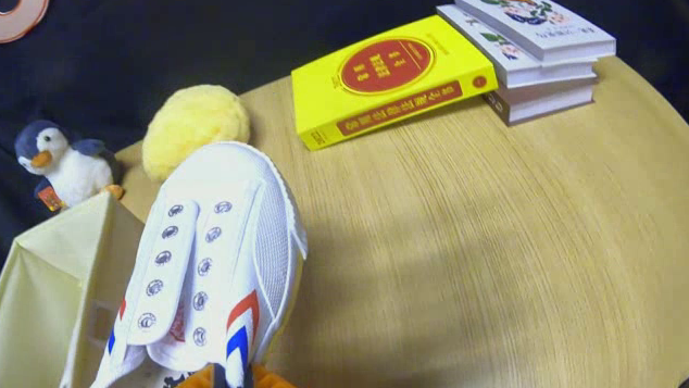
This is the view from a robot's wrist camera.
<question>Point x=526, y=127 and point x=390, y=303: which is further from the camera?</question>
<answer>point x=526, y=127</answer>
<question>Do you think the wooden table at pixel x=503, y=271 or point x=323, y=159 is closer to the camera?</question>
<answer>the wooden table at pixel x=503, y=271</answer>
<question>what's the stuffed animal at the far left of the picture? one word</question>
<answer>Penguin</answer>
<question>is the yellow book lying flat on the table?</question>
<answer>Yes, it's lying flat with its cover facing up.</answer>
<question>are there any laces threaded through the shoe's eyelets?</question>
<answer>No, no laces</answer>
